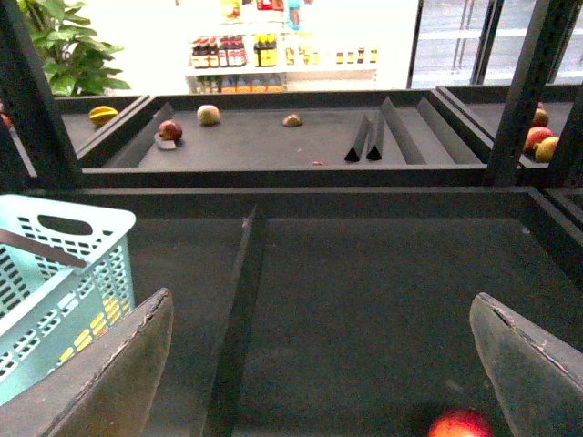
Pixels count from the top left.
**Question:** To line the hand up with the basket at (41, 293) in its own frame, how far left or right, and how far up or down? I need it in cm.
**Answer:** Shift 26.6 cm to the left and 17.8 cm down.

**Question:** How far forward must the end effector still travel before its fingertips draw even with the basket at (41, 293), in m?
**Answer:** It's 0.206 m.

